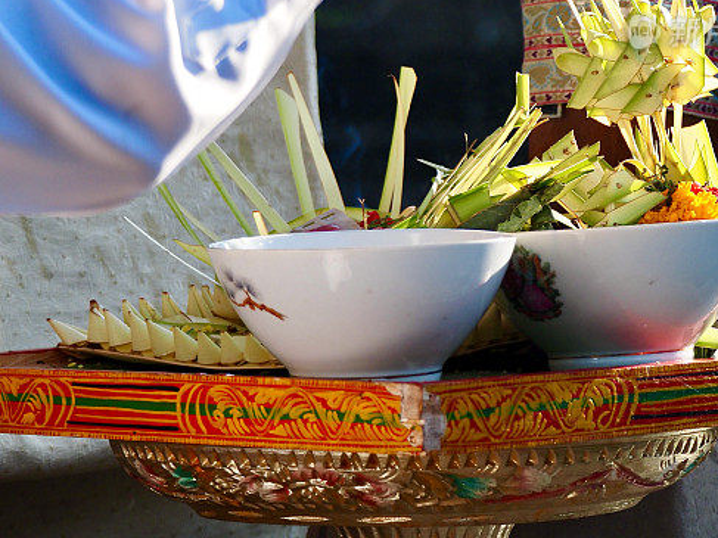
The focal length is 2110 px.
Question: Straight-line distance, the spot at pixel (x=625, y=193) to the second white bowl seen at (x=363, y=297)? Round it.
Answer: 0.3 m.

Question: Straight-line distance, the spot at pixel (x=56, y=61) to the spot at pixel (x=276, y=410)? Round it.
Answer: 0.4 m.

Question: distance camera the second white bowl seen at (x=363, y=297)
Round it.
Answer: 1.4 m.

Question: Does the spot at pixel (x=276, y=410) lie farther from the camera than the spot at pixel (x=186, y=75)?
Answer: Yes.

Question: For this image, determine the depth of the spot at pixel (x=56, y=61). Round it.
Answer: 1.1 m.

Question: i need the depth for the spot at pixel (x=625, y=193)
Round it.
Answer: 1.6 m.

